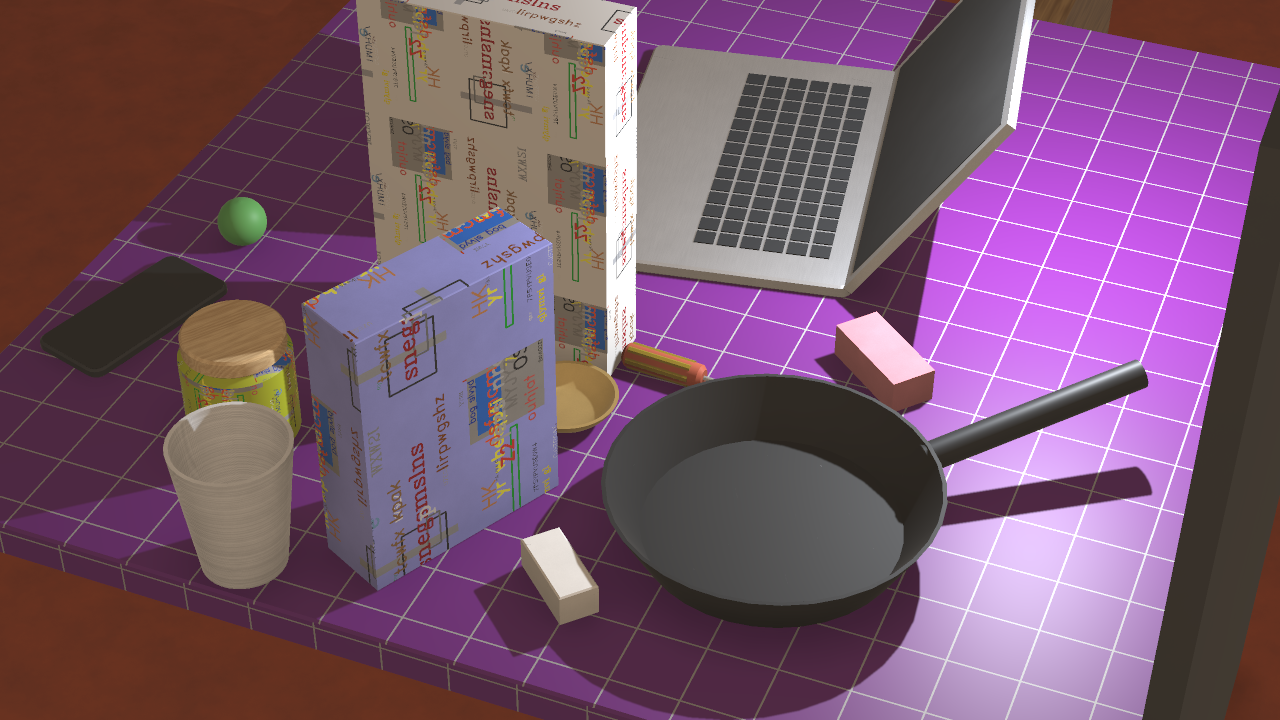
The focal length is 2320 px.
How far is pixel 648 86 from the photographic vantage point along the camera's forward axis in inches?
81.57

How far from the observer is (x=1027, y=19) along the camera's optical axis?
183.6 cm

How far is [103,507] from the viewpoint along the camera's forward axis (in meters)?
1.66

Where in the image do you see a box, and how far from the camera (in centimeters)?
(512, 141), 166.3 centimeters

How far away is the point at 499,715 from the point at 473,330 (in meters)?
1.07

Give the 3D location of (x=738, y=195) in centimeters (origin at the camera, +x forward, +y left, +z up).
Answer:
(193.8, -8.2, 13.7)

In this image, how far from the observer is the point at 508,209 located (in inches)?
67.03

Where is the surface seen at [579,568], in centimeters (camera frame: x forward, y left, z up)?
(157.2, 4.1, -14.1)

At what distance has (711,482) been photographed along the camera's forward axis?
167.3cm

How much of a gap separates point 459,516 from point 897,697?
32.8cm

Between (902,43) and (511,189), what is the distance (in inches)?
23.53

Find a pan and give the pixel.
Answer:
(798, 489)

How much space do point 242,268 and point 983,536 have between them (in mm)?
644

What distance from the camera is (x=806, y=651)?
1.55 m

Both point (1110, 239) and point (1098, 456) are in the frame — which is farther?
point (1110, 239)

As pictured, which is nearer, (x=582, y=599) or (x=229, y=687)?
(x=582, y=599)

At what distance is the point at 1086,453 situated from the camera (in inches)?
67.13

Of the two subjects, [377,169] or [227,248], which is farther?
[227,248]

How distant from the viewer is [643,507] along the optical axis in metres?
1.65
